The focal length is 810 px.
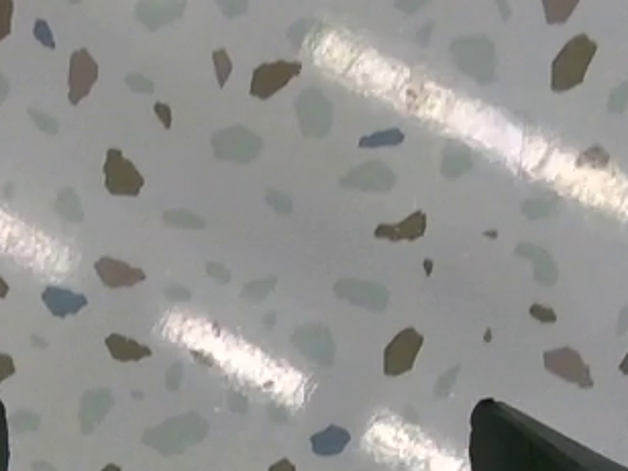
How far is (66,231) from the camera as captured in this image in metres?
0.32

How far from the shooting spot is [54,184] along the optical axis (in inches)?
12.35

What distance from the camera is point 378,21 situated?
11.84 inches

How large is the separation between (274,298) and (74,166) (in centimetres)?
9.4

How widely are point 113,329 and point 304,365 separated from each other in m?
0.08

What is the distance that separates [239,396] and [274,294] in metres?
0.04

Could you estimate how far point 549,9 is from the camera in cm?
29.6

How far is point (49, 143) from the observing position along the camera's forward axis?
0.31 m

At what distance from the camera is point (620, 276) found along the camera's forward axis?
302 millimetres

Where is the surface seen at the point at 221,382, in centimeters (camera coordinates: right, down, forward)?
(-3.7, 5.9, 31.6)

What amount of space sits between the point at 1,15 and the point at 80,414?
16.1cm

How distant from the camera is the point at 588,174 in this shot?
0.30m

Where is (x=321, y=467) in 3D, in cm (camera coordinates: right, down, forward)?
(0.3, 9.3, 31.6)

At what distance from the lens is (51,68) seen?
1.017ft

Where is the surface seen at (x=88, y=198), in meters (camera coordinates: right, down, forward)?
(-0.089, -0.014, 0.313)

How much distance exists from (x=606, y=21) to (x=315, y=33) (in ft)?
0.33

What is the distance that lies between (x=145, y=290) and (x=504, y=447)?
0.21 meters

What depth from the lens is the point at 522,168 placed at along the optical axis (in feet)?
0.99
